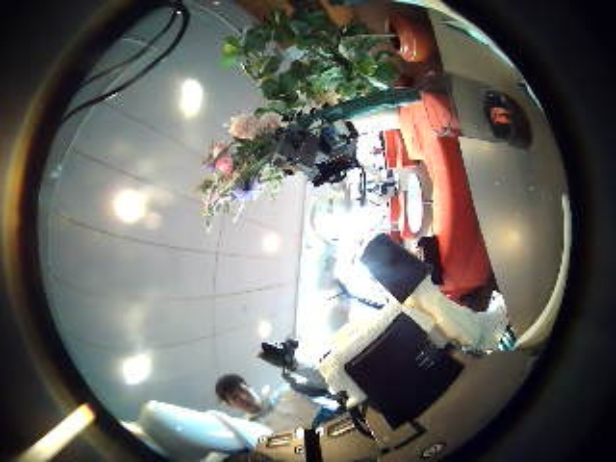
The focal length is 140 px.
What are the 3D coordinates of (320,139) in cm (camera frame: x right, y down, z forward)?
(3.1, -16.1, 24.1)

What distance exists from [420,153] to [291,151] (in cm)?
204.9

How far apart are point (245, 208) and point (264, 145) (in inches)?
84.88

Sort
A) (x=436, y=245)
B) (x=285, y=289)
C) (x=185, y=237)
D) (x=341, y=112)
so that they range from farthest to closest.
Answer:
(x=285, y=289) > (x=185, y=237) > (x=436, y=245) > (x=341, y=112)

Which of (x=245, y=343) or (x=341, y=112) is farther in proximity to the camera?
(x=245, y=343)

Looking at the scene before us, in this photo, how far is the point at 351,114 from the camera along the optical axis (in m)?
0.213

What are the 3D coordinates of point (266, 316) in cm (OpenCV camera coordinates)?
(-73.1, 176.6, 255.1)

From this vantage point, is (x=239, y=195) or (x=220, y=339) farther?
(x=220, y=339)

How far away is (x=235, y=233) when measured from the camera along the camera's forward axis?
2.063 metres

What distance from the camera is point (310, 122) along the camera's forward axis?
241 mm

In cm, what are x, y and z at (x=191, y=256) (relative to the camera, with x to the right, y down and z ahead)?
(-129.0, 34.1, 139.7)

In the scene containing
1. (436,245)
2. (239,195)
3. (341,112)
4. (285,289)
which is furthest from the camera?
(285,289)

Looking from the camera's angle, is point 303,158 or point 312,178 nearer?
point 303,158

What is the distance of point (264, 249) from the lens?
2680mm

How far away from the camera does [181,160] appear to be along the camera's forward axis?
49.93 inches

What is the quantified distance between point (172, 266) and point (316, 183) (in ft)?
5.548

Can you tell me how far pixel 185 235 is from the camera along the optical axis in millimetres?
1351

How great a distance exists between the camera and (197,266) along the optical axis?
1453 mm

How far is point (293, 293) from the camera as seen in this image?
11.910ft

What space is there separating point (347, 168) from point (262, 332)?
122.04 inches

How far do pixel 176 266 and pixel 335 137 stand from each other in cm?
181.9

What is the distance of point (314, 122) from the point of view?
240 millimetres

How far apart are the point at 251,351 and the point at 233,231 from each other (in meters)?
2.156
